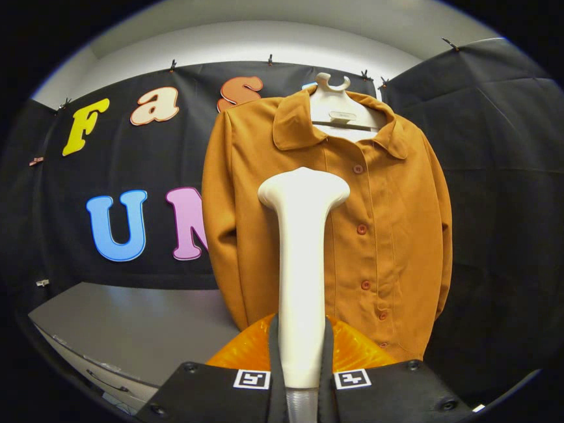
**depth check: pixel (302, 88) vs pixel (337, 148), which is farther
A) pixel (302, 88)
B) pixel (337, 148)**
A)

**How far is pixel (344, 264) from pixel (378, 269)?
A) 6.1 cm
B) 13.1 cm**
A)

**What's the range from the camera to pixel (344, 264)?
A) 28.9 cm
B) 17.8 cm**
A)

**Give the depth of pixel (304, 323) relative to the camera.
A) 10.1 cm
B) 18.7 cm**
A)

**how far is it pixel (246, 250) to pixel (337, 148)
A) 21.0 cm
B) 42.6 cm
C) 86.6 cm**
A)

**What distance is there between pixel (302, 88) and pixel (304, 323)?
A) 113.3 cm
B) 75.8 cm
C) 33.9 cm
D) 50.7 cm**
A)

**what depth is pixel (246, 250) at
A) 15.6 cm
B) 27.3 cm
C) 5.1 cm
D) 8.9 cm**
B)

